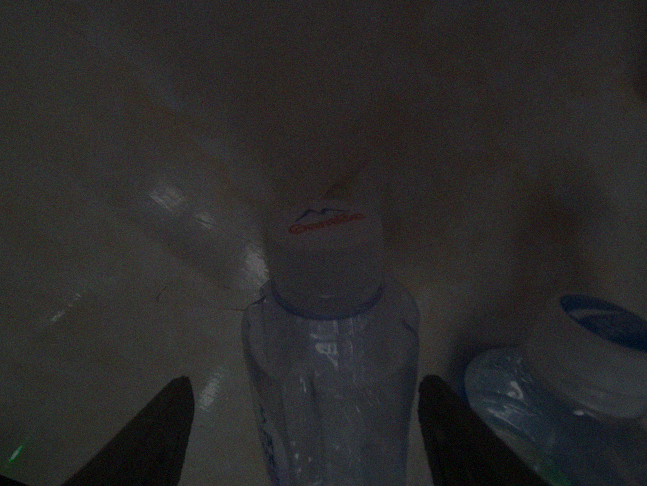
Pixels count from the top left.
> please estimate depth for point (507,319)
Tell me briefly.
It's about 140 mm away.
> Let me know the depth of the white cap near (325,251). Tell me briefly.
It's 74 mm away.
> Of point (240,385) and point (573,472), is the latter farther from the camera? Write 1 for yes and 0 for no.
0
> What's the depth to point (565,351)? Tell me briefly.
It's 105 mm away.
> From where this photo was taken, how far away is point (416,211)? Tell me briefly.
That's 113 mm.
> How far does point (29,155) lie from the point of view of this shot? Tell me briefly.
92 mm.
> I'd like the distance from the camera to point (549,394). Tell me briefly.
114 mm, roughly.
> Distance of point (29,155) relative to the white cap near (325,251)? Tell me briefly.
107 mm
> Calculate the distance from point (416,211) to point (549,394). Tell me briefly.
I get 77 mm.
